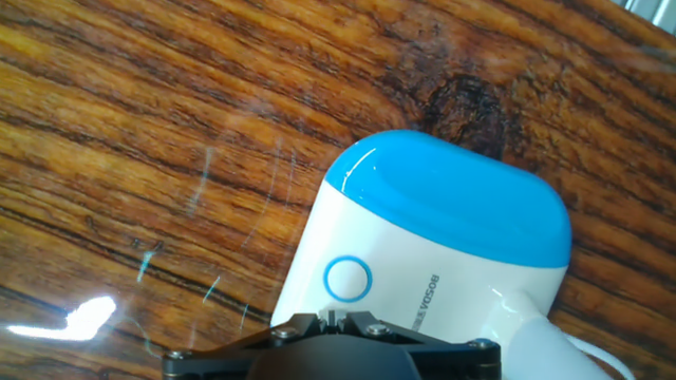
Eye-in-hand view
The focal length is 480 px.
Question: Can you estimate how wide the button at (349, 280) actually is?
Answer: 1.0 in

